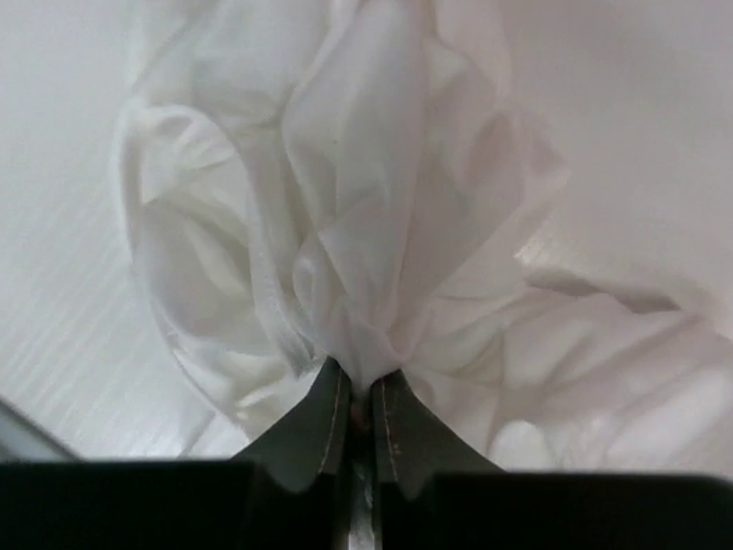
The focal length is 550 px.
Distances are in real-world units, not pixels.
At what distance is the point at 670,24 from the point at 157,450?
9.14 inches

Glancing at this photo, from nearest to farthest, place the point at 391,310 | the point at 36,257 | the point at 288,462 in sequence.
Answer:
the point at 288,462 → the point at 391,310 → the point at 36,257

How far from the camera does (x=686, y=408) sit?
6.86 inches

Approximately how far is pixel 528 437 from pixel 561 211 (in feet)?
0.251

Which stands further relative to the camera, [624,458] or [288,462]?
[624,458]

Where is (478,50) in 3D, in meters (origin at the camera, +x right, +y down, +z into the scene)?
(0.034, -0.069, 0.171)

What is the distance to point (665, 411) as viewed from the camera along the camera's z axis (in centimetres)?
17.4

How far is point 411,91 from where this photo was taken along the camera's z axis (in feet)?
0.545

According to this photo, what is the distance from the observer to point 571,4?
177mm

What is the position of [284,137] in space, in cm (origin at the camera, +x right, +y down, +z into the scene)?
(-2.6, -4.4, 17.6)

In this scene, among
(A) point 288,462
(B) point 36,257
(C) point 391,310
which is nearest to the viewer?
(A) point 288,462

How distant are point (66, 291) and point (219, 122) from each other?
85 millimetres

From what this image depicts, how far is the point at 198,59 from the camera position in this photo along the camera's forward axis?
0.179 metres

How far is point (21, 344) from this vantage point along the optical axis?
201mm

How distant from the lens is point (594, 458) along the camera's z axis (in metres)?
0.174

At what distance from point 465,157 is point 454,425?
0.086m

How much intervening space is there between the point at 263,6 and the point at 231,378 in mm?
118

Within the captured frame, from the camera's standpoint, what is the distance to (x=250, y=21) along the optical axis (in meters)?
0.175

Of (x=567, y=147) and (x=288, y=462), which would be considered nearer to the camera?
(x=288, y=462)

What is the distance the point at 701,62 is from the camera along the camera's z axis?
177 millimetres

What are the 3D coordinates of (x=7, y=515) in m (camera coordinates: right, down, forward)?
(-0.022, 0.015, 0.032)

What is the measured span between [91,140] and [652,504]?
203 mm
